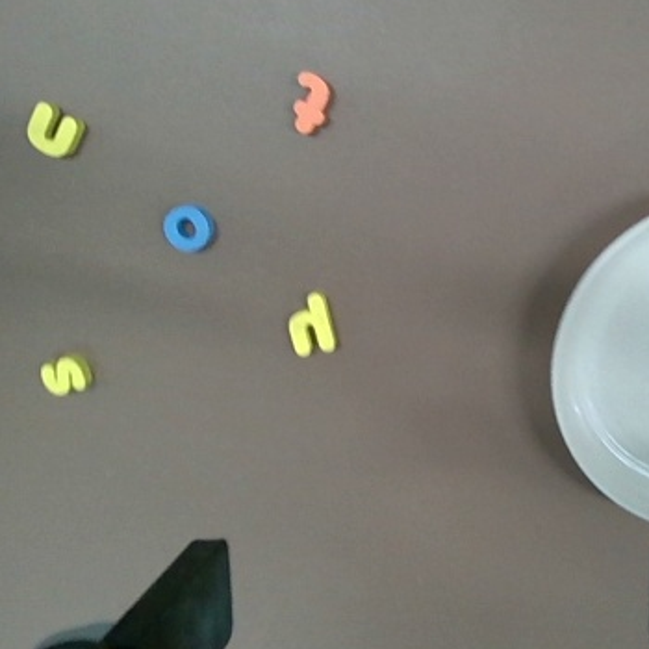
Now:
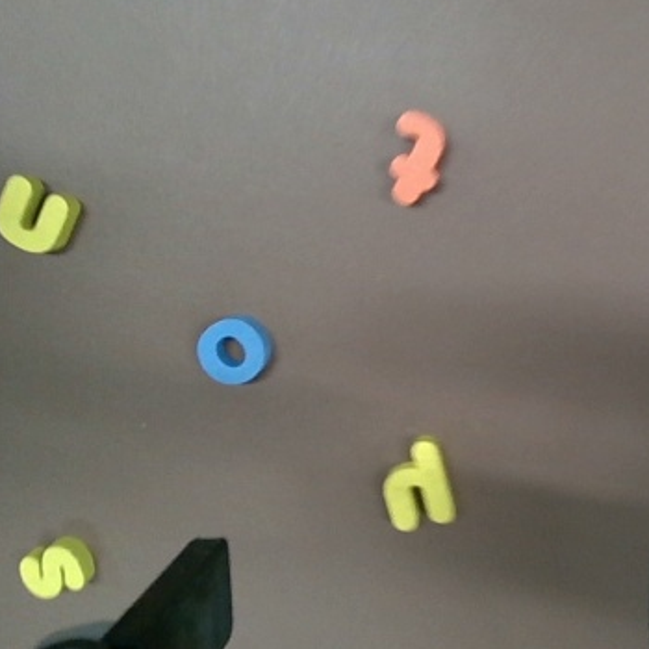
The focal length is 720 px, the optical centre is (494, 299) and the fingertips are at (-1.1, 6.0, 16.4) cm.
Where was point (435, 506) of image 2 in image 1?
[323, 339]
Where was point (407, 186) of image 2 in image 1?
[304, 121]
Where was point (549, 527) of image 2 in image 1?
[400, 356]
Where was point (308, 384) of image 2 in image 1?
[239, 254]
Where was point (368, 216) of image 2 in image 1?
[278, 140]
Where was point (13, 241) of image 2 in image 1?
[39, 148]
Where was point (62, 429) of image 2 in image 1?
[70, 279]
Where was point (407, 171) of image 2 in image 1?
[304, 111]
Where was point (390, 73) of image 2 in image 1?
[294, 44]
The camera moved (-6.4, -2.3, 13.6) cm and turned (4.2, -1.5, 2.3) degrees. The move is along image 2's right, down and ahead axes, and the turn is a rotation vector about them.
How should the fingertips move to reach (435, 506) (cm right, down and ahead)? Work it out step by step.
Same point in image 1: (323, 339)
Lens distortion: small
Without the rotation = (323, 339) rotated by (-4.2, 1.5, -2.3) degrees = (344, 398)
Shift in y = 398 − 506 = -108 px
Pixels from centre = 398 − 299 = 99 px
Depth = (focal length × move down − pixels from centre × move ahead) / shift = (720 × (-2.3) − 99 × 13.6) / (-108) = (-1656 − 1346.4) / (-108) = -3002.4 / (-108) = 27.8 cm
Right of the camera = (x − centre x) × depth / focal length = (435 − 494) × 27.8 / 720 = -2.3 cm
Down from the camera = (y − centre y) × depth / focal length = (506 − 299) × 27.8 / 720 = 8.0 cm
Offset = (right, down, depth) − fingertips = (-2.3, 8.0, 27.8) − (-1.1, 6.0, 16.4) = (-1.2, 2.0, 11.4) cm
Is that point where the fingertips would close? no
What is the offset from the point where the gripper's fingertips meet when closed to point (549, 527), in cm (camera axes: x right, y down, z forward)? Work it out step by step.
Same point in image 1: (400, 356)
Lens distortion: small
Without the rotation = (400, 356) rotated by (-4.2, 1.5, -2.3) degrees = (422, 413)
Shift in x = 422 − 549 = -127 px
Pixels from centre = 422 − 494 = -72 px
Depth = (focal length × move right − pixels from centre × move ahead) / shift = (720 × (-6.4) − (-72) × 13.6) / (-127) = (-4608 − (-979.2)) / (-127) = -3628.8 / (-127) = 28.6 cm
Right of the camera = (x − centre x) × depth / focal length = (549 − 494) × 28.6 / 720 = 2.2 cm
Down from the camera = (y − centre y) × depth / focal length = (527 − 299) × 28.6 / 720 = 9.1 cm
Offset = (right, down, depth) − fingertips = (2.2, 9.1, 28.6) − (-1.1, 6.0, 16.4) = (3.3, 3.1, 12.2) cm
Is that point where the fingertips would close? no
